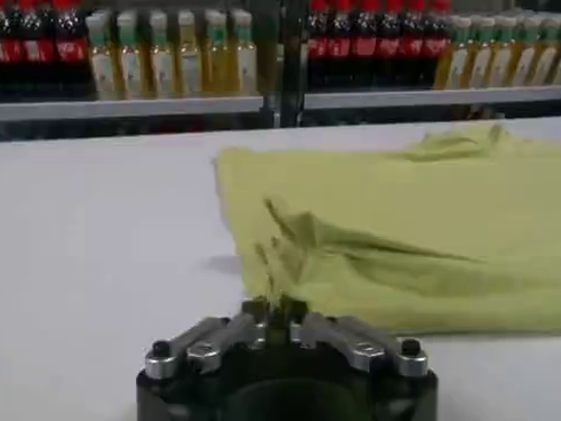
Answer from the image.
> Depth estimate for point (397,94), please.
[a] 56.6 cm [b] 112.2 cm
b
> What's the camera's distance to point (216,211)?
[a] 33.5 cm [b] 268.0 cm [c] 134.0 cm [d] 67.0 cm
a
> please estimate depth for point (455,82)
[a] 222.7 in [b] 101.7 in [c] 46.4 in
c
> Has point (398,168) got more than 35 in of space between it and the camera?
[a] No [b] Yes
a
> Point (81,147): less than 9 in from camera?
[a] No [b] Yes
a
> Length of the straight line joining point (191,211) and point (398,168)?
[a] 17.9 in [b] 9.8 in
b
